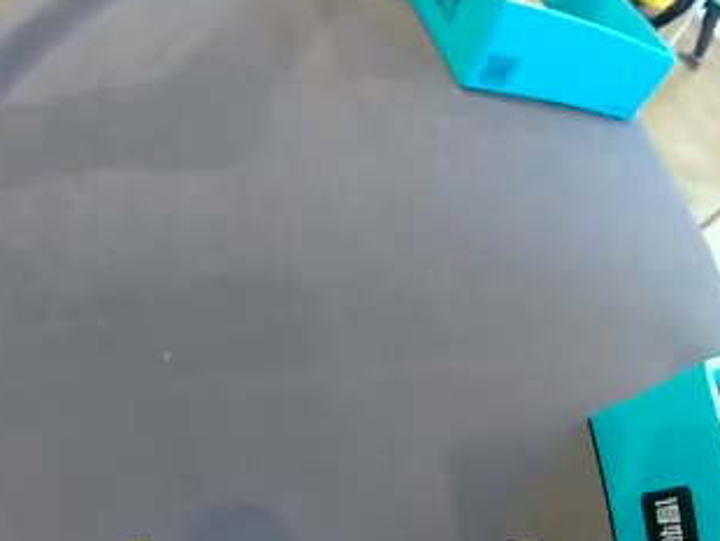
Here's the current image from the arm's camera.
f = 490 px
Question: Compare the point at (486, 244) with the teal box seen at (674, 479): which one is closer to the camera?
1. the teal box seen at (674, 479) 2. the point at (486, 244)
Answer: 1. the teal box seen at (674, 479)

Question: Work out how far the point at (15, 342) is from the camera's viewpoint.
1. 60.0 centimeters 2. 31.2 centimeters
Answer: 2. 31.2 centimeters

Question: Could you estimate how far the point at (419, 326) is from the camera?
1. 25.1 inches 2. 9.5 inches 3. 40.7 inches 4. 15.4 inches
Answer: 4. 15.4 inches

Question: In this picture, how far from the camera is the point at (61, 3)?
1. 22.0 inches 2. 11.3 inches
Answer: 1. 22.0 inches

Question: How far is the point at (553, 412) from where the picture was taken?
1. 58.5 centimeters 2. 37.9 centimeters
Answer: 2. 37.9 centimeters

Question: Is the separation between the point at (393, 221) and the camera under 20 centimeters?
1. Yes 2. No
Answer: 2. No

